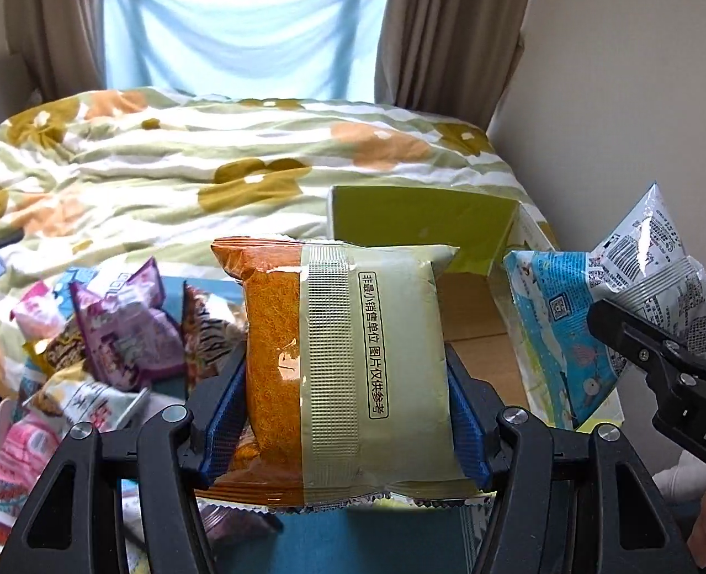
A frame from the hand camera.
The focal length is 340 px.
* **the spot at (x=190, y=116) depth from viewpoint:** 0.888 m
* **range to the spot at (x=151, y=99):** 0.929 m
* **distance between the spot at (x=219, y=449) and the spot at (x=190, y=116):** 1.104 m
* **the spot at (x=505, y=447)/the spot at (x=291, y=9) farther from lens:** The spot at (x=291, y=9)
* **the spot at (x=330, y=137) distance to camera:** 0.879 m
